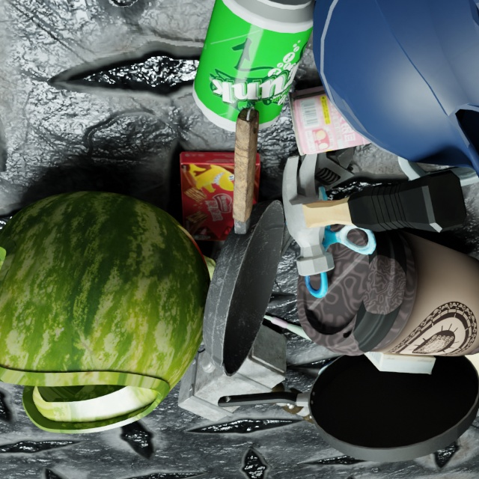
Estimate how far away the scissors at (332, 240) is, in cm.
79.6
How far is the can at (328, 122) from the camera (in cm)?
69.9
